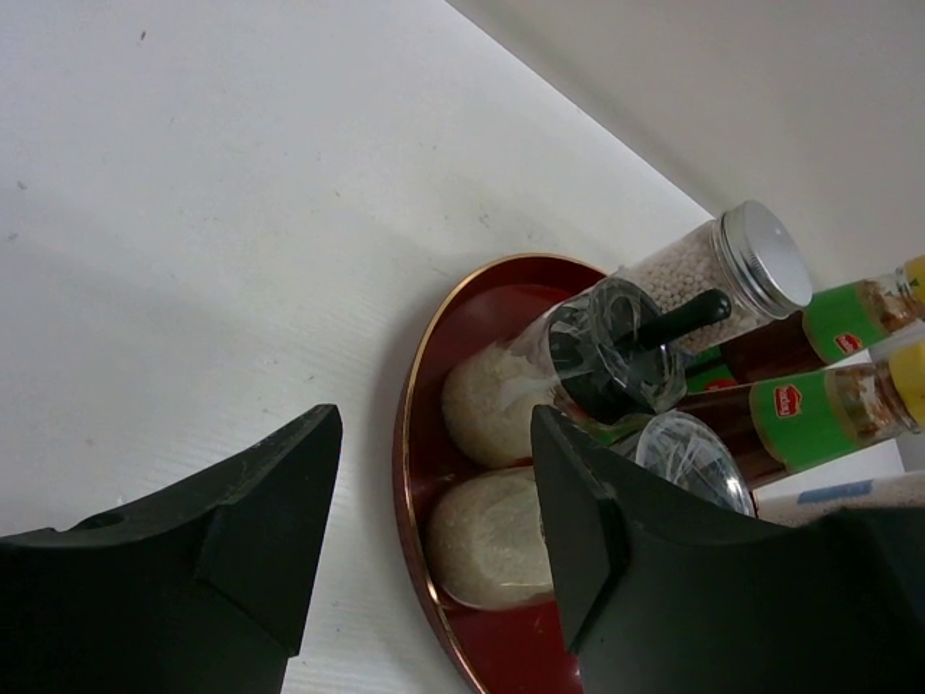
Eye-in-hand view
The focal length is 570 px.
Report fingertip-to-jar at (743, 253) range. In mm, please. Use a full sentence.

The distance separating the jar at (743, 253) from the fingertips is 180 mm.

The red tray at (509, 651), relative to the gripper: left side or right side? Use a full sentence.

For alignment with the red tray, the direction of travel is right.

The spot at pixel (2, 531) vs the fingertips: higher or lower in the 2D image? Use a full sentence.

The spot at pixel (2, 531) is lower in the 2D image.

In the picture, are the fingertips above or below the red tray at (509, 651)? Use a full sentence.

The fingertips appear above the red tray at (509, 651) in the picture.

